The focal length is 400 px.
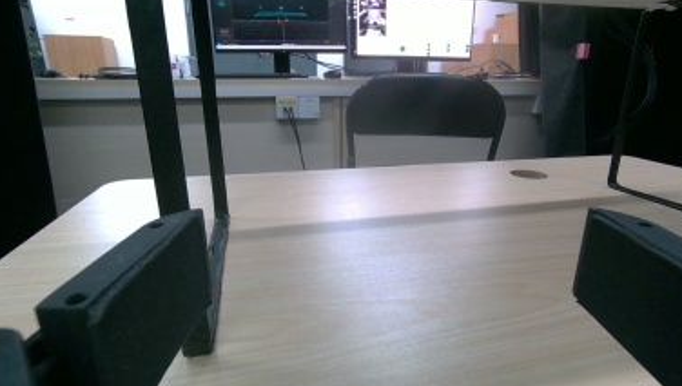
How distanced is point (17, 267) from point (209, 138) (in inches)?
7.36

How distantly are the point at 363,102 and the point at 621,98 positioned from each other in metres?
1.055

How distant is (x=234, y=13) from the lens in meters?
1.724

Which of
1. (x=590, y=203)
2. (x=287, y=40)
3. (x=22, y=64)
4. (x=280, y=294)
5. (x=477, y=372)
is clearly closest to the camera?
(x=477, y=372)

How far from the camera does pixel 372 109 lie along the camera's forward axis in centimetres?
112.5

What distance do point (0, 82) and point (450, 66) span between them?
1865 mm

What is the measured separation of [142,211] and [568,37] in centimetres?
152.3

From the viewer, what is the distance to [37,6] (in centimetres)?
345.4

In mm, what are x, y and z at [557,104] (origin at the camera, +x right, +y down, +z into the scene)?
(811, -333, 1451)

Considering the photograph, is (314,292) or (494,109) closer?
(314,292)

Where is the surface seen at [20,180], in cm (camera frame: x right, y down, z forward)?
(-86.8, -3.4, 109.3)

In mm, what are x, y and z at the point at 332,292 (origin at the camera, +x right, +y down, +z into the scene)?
(-6, 70, 275)

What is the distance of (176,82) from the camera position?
4.631 feet

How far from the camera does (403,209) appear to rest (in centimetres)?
43.7

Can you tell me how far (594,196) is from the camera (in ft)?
1.564

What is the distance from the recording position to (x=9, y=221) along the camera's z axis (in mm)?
1079

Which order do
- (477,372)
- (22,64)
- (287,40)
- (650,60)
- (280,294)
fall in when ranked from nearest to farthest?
(477,372), (280,294), (22,64), (650,60), (287,40)

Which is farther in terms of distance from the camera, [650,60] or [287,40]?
[287,40]

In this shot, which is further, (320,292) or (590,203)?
(590,203)

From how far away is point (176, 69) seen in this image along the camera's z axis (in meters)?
1.561

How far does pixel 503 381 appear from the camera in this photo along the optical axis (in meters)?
0.192

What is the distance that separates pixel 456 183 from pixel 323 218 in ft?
0.698

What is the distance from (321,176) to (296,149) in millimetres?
1047
